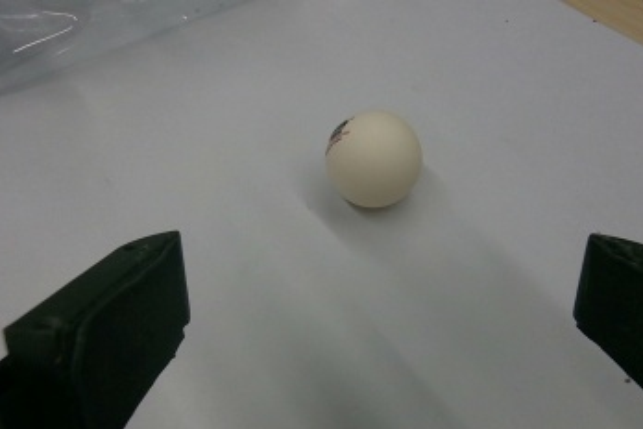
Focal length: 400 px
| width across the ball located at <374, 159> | 0.038 m. |
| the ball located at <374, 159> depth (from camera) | 0.149 m. |
